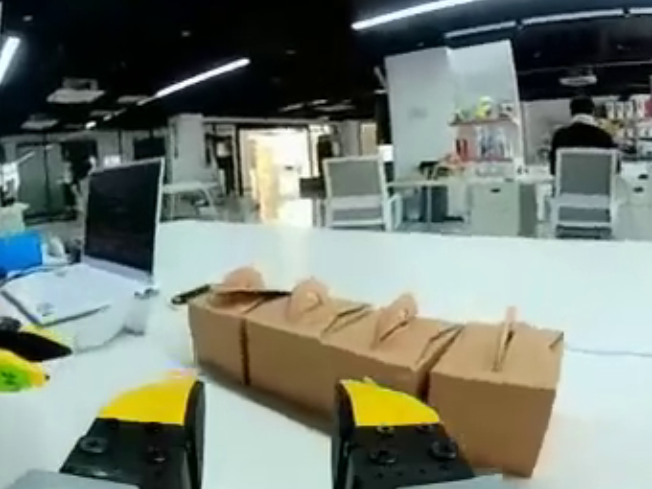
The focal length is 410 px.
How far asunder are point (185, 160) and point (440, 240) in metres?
4.668

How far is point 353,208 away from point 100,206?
87.12 inches

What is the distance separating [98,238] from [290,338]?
70.5 cm

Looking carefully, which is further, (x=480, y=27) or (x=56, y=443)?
(x=480, y=27)

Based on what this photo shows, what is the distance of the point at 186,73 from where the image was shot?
478.3cm

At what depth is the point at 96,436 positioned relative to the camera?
66mm

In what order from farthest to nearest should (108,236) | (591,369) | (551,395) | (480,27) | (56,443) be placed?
(480,27) > (108,236) > (591,369) > (56,443) > (551,395)

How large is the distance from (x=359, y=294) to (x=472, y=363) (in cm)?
44.1

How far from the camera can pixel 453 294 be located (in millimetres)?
673

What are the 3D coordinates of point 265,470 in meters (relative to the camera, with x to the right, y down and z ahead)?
(-0.042, 0.186, 0.290)

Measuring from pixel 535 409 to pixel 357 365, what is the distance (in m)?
0.149

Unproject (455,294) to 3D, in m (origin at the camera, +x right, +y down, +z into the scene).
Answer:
(0.224, 0.089, 0.673)

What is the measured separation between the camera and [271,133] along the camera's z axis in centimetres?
519.4

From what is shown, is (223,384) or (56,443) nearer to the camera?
(56,443)

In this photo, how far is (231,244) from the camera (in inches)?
48.43

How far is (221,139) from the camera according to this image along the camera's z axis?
5092 mm

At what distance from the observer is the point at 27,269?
90.0 cm

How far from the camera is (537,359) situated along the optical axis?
26.8 centimetres

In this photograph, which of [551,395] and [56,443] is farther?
[56,443]

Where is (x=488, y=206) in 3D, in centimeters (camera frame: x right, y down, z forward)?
(130.6, -27.4, 305.5)

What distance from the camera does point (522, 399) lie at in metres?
0.246

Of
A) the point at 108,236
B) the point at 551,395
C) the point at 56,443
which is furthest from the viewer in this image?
the point at 108,236

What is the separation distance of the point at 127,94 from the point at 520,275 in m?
5.463
